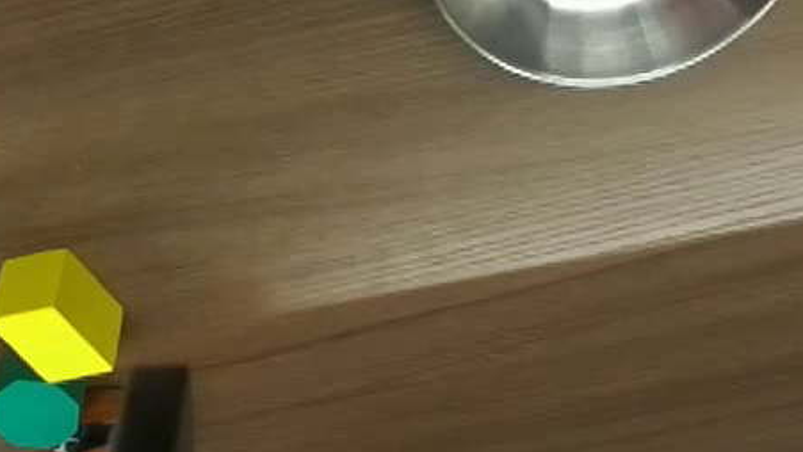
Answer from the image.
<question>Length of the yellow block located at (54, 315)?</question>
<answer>About 0.062 metres</answer>
